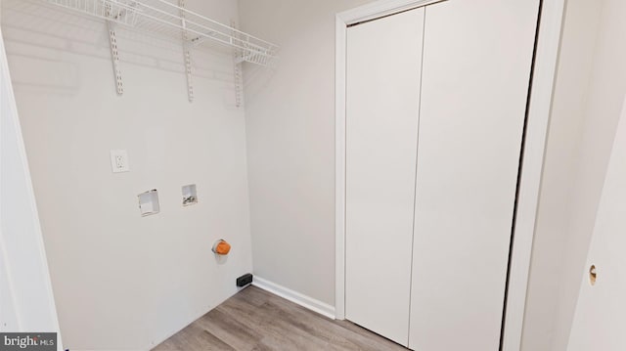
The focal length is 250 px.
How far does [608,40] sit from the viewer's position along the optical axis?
2.98ft

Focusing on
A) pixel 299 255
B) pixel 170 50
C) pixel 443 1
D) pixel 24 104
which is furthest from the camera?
pixel 299 255

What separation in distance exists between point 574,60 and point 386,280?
1.45m

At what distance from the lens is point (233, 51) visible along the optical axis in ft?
6.49

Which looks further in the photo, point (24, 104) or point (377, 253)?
point (377, 253)

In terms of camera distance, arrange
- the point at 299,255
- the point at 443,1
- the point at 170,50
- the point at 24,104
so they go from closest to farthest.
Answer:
the point at 24,104, the point at 443,1, the point at 170,50, the point at 299,255

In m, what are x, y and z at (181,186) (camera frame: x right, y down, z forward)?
(-0.89, 0.07, 1.71)

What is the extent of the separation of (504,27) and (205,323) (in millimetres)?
2518

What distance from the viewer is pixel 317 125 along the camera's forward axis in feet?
5.82

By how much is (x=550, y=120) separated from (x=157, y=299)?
2.35m

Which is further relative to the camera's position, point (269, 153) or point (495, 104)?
point (269, 153)

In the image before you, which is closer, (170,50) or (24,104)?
(24,104)

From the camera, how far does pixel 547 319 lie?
123 cm

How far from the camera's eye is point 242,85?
206 centimetres

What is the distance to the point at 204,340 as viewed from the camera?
66.6 inches

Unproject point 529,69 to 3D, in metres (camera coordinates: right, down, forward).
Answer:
(0.97, -0.48, 1.14)

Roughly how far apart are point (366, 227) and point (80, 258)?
1589 mm

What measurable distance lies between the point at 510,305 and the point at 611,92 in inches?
41.0

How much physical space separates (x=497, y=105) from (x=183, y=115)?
5.92ft

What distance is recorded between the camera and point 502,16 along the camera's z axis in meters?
1.16

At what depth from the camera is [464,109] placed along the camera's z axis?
129cm

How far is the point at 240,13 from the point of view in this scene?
199cm

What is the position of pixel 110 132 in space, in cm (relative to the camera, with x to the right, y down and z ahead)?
(-108, -23, 134)
